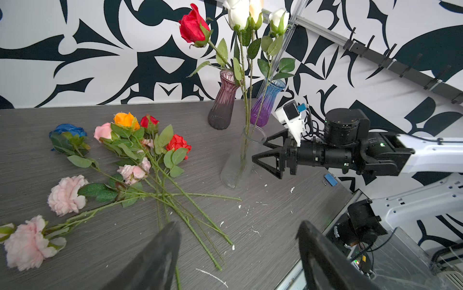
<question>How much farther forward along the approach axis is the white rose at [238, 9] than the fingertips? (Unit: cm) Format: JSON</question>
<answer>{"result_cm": 28.8}</answer>
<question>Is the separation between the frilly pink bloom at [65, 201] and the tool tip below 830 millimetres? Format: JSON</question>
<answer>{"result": true}</answer>
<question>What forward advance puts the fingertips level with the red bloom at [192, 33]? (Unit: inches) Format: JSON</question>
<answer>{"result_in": 11.7}</answer>
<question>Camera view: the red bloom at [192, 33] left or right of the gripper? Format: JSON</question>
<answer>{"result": "left"}</answer>
